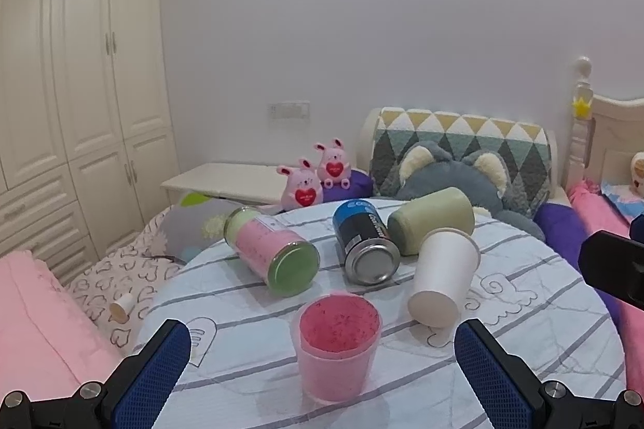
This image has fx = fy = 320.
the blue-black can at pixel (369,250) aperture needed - 5.8 cm
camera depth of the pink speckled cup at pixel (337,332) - 26.4 cm
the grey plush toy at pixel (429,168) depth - 99.3 cm
